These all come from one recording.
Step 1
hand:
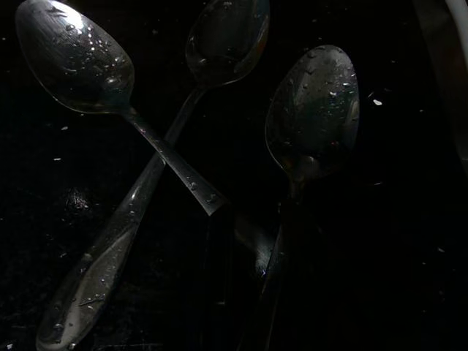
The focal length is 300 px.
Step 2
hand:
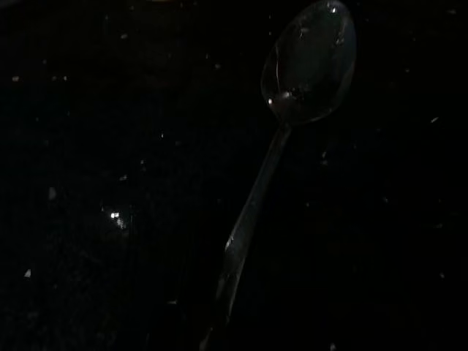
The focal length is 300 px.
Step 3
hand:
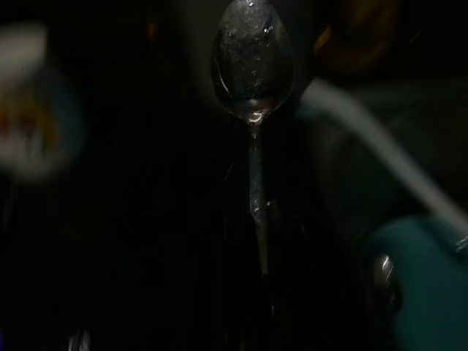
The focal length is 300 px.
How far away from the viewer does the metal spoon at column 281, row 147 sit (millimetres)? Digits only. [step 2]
124
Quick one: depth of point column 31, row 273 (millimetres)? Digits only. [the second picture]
136
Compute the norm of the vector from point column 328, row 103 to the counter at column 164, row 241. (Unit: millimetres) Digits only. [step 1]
84
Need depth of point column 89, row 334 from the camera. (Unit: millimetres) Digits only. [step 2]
122
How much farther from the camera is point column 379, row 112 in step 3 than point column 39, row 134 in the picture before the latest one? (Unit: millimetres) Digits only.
124
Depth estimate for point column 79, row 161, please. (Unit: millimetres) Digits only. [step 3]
254
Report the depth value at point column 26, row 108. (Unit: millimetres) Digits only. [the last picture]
211
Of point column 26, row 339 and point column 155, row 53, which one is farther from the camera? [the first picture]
point column 155, row 53
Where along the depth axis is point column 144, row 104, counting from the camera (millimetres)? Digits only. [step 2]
179
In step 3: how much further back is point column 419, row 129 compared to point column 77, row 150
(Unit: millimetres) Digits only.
46
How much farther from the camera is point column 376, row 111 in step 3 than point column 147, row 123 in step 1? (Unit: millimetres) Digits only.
167
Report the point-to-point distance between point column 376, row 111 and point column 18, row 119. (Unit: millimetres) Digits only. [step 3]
309
